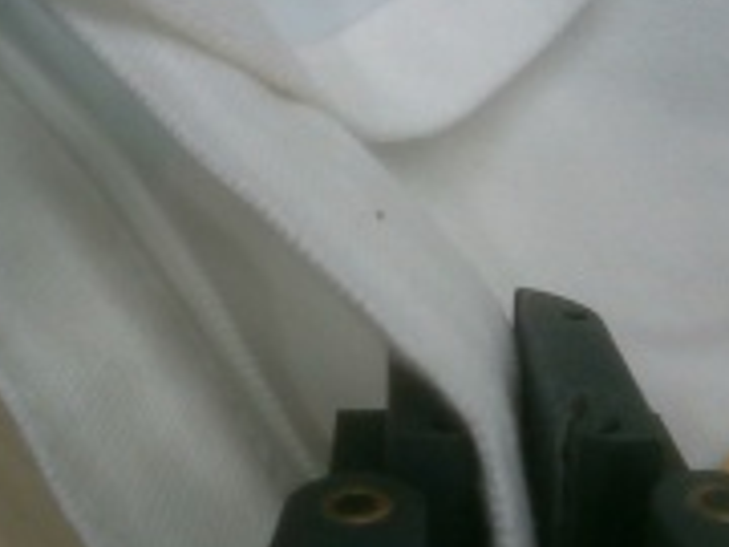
Depth to the spot at <382, 46>, please. Reply in plain English.
The spot at <382, 46> sits about 16.3cm away.
Distance of the spot at <2, 480> from the lens? Reply in plain English.
14.5cm or so.
From the camera, how far is the spot at <467, 403>? Reply in plain English.
Its depth is about 8.3cm.
closest to cam between the spot at <536, 366> and the spot at <415, 160>? Reply in plain English.
That would be the spot at <536, 366>.
Between the spot at <577, 176> and the spot at <2, 480>, what's the distance? Reply in plain English.
About 11.3cm, straight-line.
Distance, the spot at <508, 79> to the spot at <382, 46>? Reply in plain English.
I get 2.4cm.
